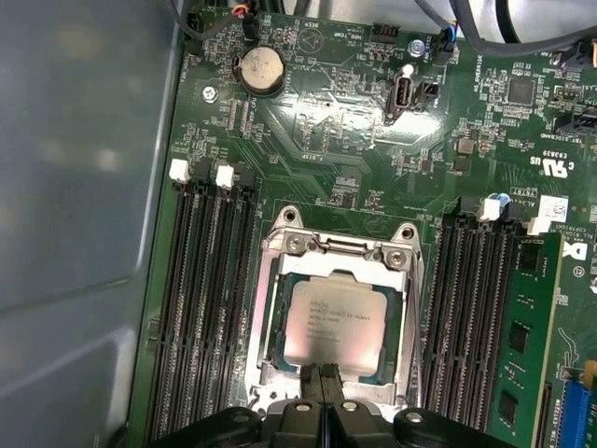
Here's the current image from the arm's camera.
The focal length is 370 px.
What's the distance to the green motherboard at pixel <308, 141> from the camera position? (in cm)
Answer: 17.6 centimeters
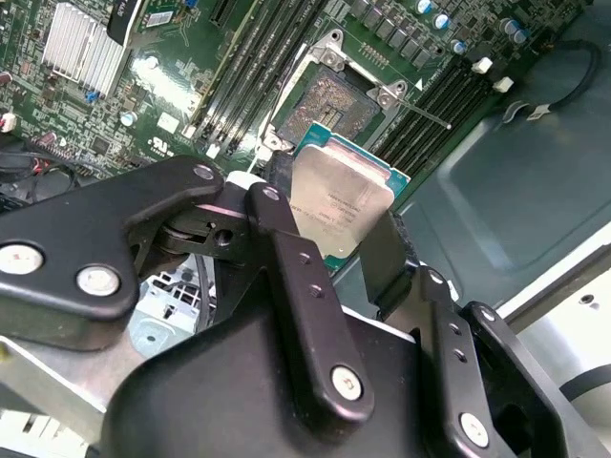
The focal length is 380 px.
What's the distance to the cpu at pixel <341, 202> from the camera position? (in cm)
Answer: 14.8 centimeters
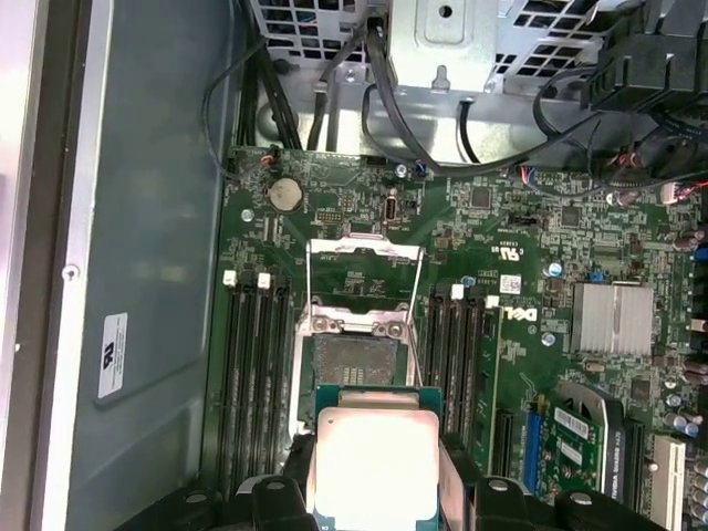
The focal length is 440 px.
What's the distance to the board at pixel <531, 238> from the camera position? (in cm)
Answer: 27.7 centimeters
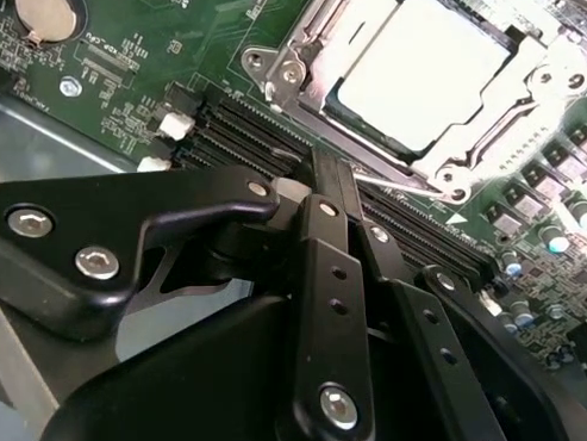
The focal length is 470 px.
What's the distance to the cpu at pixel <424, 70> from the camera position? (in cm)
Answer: 15.2 centimeters
